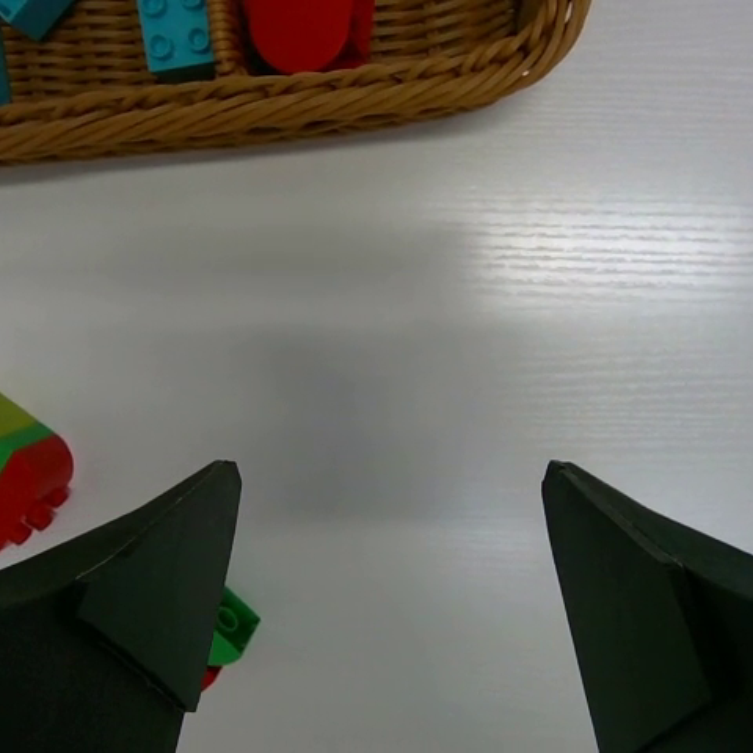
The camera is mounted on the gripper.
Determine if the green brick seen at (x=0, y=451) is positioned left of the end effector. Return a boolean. True
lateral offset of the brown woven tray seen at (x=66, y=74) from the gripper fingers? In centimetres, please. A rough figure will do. Left by 14 cm
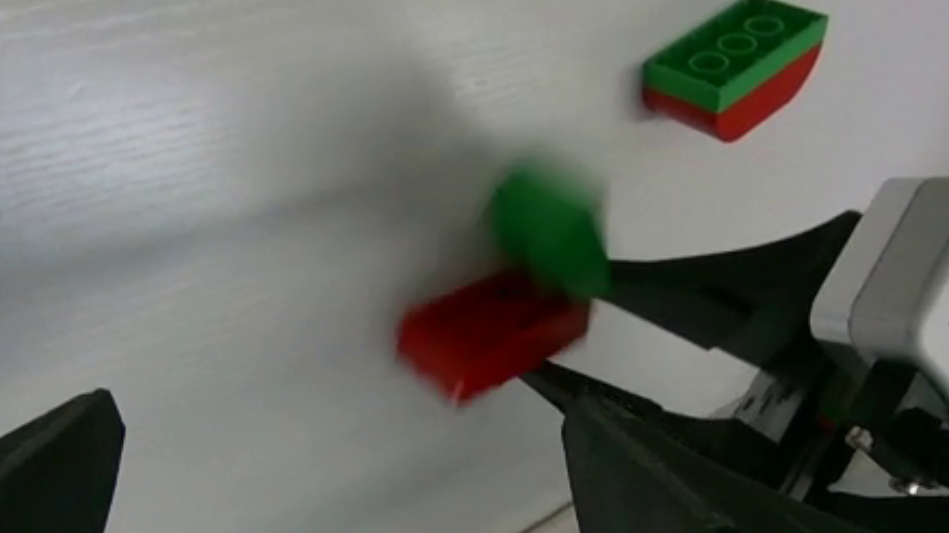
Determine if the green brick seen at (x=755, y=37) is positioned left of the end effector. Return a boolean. False
